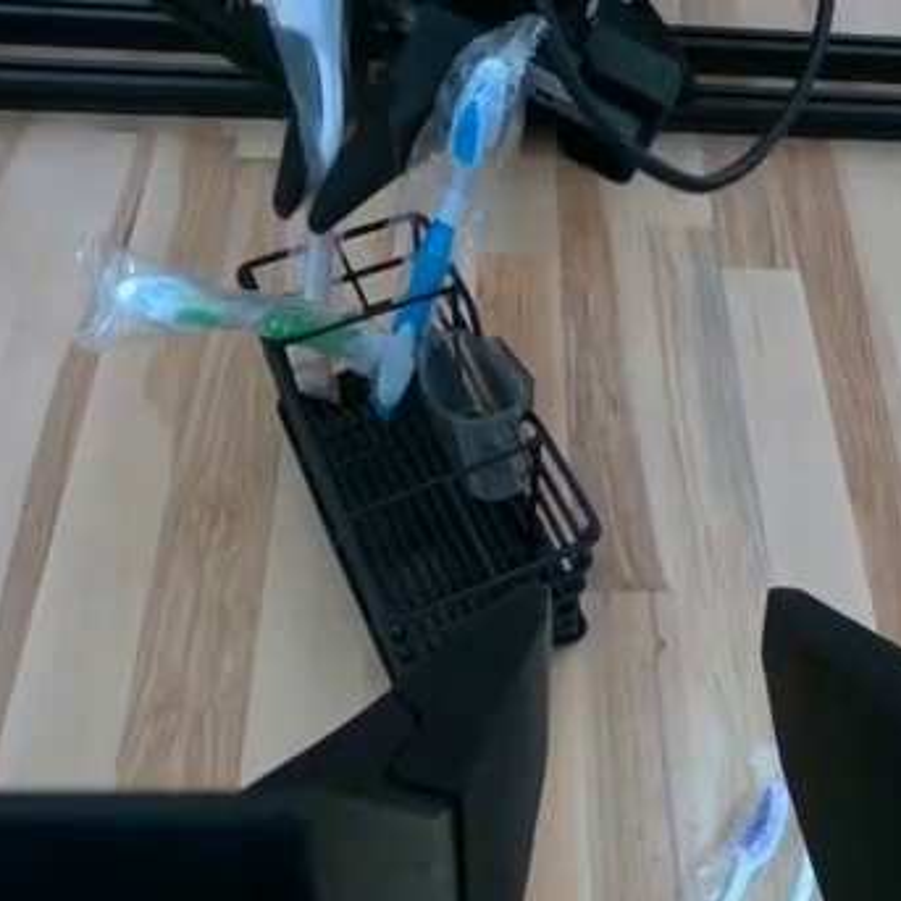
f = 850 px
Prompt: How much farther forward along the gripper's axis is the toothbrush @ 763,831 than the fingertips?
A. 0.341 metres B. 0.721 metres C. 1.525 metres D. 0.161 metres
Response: D.

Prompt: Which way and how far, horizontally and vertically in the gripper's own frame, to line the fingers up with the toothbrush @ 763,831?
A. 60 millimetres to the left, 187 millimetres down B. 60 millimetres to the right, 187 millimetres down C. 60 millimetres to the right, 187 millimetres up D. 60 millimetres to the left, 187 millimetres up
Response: B.

